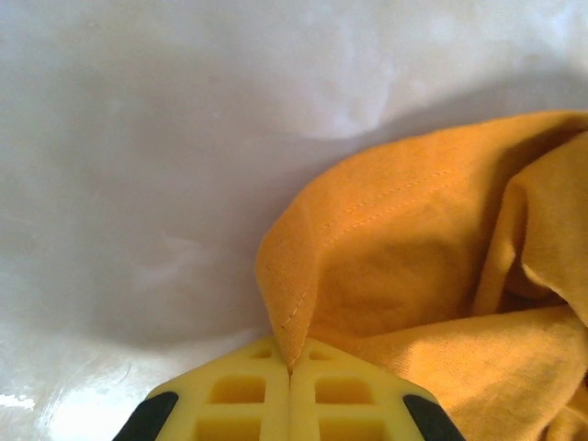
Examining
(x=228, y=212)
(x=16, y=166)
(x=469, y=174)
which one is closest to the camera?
(x=16, y=166)

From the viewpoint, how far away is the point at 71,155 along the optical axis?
0.254ft

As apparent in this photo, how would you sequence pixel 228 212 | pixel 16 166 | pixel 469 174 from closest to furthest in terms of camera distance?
pixel 16 166
pixel 228 212
pixel 469 174

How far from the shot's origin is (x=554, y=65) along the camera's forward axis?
0.134 meters

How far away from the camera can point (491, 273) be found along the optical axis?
12.0 cm

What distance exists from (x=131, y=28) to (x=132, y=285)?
2.30 inches

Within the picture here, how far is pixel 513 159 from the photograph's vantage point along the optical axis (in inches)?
4.73

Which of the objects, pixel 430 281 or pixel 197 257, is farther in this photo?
pixel 430 281

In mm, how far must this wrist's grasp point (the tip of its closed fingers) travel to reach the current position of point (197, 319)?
27

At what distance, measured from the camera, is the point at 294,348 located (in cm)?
8.1

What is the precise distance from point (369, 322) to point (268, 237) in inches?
1.77

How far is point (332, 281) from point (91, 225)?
0.215 ft

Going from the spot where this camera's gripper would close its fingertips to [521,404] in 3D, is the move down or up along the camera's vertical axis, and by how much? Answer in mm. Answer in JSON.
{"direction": "down", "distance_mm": 23}

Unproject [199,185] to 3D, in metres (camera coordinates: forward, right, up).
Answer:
(0.090, -0.022, 0.010)

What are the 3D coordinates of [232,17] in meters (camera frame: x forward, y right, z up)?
(0.085, -0.013, 0.049)

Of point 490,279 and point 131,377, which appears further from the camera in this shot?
point 490,279

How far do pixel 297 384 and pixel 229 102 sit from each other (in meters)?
0.066

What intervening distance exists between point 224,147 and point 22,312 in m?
0.059

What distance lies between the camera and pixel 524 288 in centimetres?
11.8

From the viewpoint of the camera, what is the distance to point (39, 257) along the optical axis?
7.9 cm

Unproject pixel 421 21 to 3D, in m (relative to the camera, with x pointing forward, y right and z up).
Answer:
(0.106, 0.040, 0.060)

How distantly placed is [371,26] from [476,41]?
0.137 feet

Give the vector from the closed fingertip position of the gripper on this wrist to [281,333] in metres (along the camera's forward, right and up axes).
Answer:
(-0.011, -0.002, 0.009)

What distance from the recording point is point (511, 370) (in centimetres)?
11.1

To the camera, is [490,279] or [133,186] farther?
[490,279]

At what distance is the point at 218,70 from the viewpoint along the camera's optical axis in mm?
86

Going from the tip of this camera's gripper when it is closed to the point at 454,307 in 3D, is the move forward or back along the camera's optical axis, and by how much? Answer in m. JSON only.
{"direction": "forward", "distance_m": 0.030}
